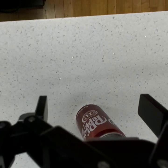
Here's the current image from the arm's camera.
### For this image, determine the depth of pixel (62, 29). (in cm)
28.5 cm from the camera.

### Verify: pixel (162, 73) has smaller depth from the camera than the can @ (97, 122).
no

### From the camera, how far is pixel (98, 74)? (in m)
Close to 0.322 m.

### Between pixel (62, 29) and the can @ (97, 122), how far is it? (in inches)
My estimate is 6.3 in.

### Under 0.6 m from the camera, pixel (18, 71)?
yes

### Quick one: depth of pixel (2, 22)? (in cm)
About 25.8 cm from the camera.

